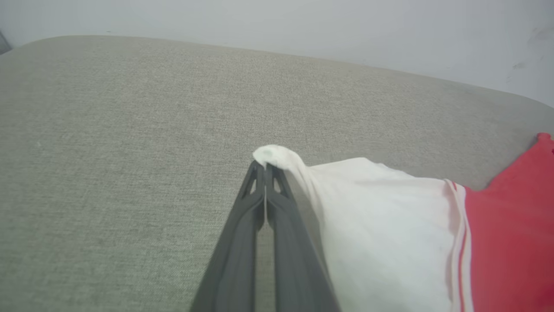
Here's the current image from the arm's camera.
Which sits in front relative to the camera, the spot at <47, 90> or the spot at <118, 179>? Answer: The spot at <118, 179> is nearer.
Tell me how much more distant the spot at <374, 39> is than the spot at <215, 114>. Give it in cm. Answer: My estimate is 31.0 cm.
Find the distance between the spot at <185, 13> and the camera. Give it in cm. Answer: Estimated at 46.3 cm.
